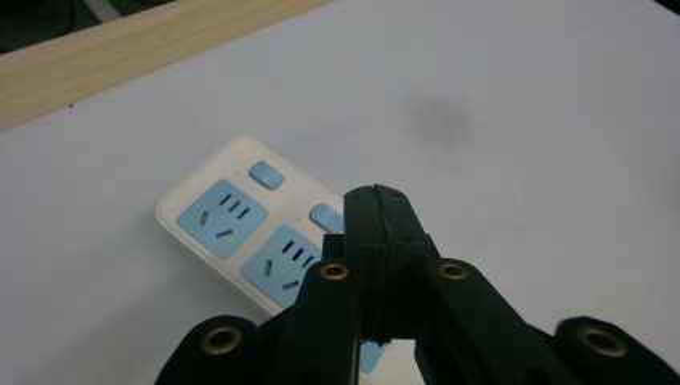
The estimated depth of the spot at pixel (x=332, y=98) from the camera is 26.8 centimeters.
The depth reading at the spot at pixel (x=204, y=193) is 18.3 centimeters.
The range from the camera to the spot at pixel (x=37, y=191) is 20.0 centimeters.
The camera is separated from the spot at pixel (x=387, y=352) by 16.0 centimeters.
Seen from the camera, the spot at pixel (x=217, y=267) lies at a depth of 16.7 centimeters.
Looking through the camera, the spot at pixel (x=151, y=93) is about 24.5 centimeters away.
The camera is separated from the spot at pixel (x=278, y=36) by 29.2 centimeters.
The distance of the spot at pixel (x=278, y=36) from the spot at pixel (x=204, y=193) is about 17.2 centimeters.
